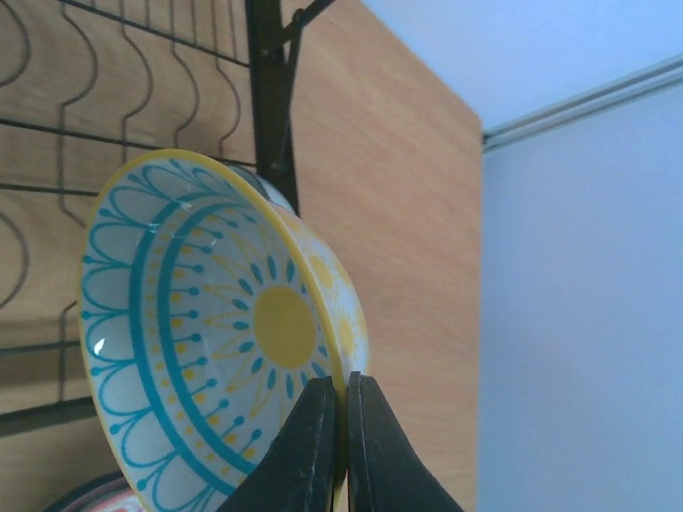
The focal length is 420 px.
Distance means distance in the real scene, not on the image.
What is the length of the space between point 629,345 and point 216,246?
0.534 m

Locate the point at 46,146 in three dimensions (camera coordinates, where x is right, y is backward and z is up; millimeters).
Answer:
(-174, -247, 63)

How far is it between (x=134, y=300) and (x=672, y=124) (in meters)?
0.662

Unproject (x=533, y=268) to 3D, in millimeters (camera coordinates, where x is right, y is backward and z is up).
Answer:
(285, -612, -22)

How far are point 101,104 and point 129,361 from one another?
0.626ft

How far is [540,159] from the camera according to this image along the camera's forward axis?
659mm

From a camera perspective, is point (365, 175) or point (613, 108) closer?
point (365, 175)

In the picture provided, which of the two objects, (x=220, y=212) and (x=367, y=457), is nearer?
(x=367, y=457)

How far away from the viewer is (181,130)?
0.996 feet

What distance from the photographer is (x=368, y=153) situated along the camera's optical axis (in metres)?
0.482

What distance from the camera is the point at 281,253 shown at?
143mm

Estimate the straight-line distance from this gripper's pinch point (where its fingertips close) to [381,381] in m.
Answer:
0.356

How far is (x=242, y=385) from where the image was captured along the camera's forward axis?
0.532ft

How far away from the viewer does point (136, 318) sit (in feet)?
0.525

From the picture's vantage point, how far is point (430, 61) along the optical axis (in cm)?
59.7

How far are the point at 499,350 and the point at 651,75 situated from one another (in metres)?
0.427

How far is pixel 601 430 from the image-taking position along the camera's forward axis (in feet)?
1.615

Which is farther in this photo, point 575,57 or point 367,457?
point 575,57

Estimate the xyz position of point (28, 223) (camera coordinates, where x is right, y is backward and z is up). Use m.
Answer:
(-0.181, -0.242, 0.017)

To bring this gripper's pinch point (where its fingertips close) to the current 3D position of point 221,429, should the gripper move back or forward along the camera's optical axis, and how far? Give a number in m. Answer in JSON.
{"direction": "forward", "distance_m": 0.063}

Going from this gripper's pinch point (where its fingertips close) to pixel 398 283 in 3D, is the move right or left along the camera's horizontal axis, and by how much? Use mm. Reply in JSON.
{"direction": "right", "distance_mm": 68}

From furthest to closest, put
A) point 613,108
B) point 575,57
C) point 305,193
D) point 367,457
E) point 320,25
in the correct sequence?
point 613,108
point 575,57
point 320,25
point 305,193
point 367,457

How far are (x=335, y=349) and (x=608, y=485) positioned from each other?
551 millimetres

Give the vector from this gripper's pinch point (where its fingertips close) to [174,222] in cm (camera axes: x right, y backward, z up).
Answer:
(-5.9, -5.4, 4.5)

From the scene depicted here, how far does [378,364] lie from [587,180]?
1.360 ft

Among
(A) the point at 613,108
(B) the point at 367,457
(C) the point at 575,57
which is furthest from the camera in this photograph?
(A) the point at 613,108

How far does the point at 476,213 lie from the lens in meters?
0.634
